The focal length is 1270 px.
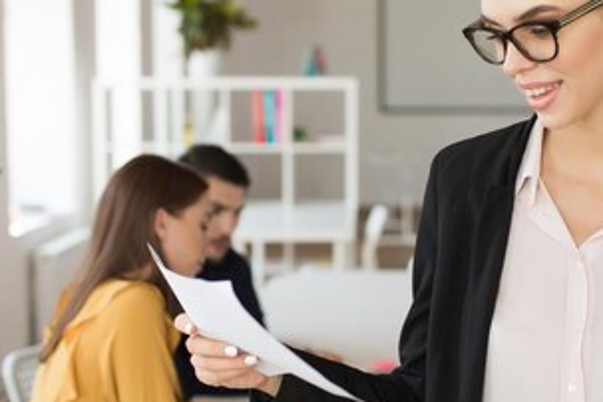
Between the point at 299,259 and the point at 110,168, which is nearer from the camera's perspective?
the point at 110,168

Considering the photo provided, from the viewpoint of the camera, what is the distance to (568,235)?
1.44 m

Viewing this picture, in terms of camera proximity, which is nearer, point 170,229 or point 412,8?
point 170,229

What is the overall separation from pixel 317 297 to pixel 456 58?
1104 centimetres

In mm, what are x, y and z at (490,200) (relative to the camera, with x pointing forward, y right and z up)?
(1447, 216, 1)

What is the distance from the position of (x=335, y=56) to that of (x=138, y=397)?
12.9 m

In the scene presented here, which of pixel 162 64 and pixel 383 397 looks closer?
pixel 383 397

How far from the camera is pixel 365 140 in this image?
1504 cm

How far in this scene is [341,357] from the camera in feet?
10.4

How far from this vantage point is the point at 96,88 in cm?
680

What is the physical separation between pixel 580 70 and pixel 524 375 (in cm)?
34

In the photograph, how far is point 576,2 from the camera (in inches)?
53.8

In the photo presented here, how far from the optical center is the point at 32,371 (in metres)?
3.01

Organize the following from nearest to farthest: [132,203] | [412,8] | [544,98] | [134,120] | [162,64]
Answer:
[544,98], [132,203], [134,120], [162,64], [412,8]

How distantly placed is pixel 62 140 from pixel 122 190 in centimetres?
508

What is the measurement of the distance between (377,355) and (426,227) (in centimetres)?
178

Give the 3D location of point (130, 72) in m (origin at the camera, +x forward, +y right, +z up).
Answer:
(9.16, -1.22, 0.92)

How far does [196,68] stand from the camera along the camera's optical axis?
12718mm

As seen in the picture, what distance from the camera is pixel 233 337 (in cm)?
138

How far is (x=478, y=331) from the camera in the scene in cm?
140

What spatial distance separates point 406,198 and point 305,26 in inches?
117

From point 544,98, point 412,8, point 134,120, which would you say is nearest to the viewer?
point 544,98

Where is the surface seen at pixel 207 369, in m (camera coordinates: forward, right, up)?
(1.41, -0.10, -0.19)
